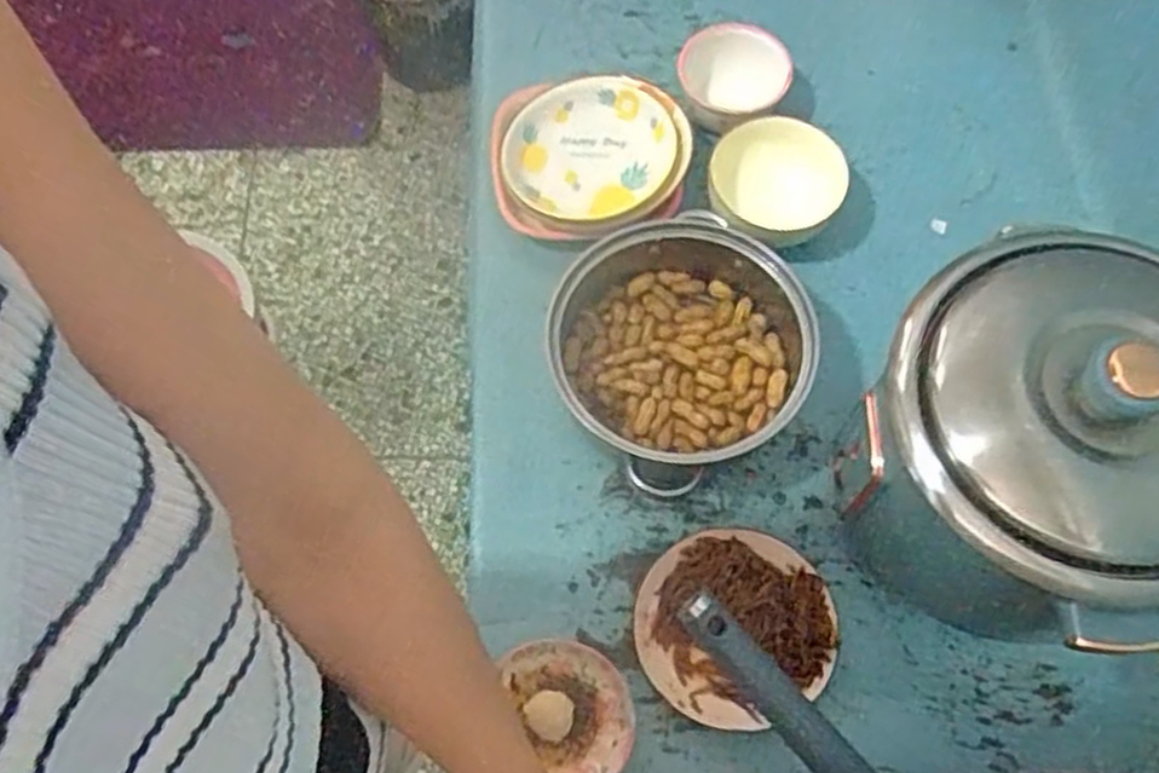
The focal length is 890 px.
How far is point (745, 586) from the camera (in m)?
0.742
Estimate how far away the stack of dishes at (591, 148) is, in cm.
92.9
